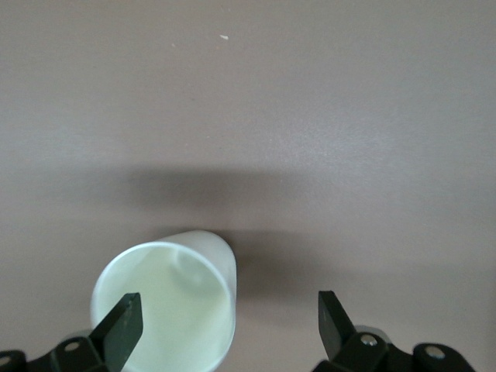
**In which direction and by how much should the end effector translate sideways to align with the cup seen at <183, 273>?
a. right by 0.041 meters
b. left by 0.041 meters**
b. left by 0.041 meters

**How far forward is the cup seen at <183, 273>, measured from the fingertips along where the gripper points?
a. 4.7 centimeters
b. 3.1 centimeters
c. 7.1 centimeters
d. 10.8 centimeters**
c. 7.1 centimeters

